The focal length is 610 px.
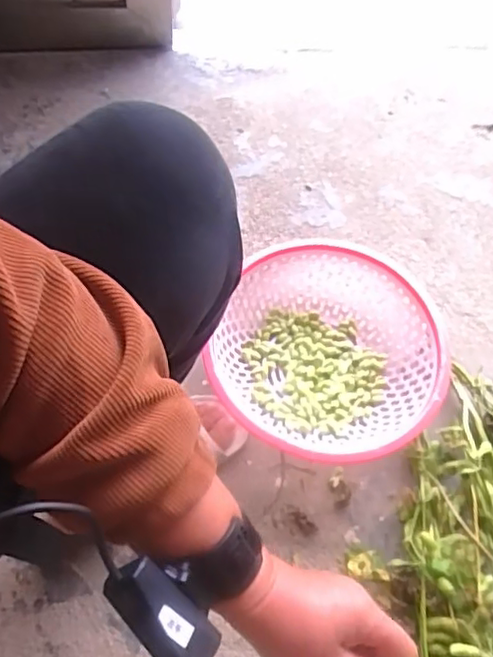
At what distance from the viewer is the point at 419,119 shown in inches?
39.63

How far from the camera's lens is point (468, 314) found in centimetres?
86.9

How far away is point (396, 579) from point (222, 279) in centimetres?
43.5

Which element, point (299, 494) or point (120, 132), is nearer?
point (120, 132)

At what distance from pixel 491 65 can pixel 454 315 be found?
18.99 inches

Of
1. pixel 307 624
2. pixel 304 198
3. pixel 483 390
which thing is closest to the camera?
pixel 307 624

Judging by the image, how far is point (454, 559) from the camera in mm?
683

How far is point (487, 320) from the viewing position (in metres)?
0.867

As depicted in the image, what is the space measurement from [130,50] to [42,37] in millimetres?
170

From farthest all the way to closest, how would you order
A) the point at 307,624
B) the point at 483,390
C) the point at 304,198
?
the point at 304,198, the point at 483,390, the point at 307,624

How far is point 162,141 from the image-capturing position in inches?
15.36

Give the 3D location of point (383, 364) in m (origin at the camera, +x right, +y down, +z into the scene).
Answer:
(0.173, 0.046, 0.808)

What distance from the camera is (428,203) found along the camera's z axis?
94.2 cm

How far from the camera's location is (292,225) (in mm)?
914

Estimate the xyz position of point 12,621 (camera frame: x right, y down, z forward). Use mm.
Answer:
(-257, 320, 655)

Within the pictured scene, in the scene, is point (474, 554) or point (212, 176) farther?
point (474, 554)

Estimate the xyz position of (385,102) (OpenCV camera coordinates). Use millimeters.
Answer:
(222, -368, 1016)

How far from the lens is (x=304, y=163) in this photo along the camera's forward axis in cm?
95.7

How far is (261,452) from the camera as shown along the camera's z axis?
75.2 centimetres

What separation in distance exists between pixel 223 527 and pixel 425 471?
17.02 inches

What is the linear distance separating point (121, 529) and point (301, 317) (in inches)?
20.33

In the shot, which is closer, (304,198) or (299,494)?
(299,494)

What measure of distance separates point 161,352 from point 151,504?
0.308ft
